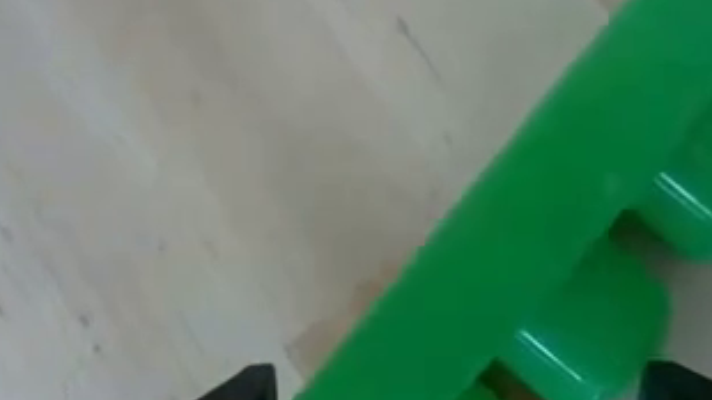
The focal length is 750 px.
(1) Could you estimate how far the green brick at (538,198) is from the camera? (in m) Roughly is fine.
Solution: roughly 0.10 m
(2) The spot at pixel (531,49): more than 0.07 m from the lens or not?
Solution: yes
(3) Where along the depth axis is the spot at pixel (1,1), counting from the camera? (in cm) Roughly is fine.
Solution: roughly 17 cm
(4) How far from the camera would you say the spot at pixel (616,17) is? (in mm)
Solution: roughly 103 mm
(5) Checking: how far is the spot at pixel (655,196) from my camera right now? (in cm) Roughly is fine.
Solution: roughly 10 cm
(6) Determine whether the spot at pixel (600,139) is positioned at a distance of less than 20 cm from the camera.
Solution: yes
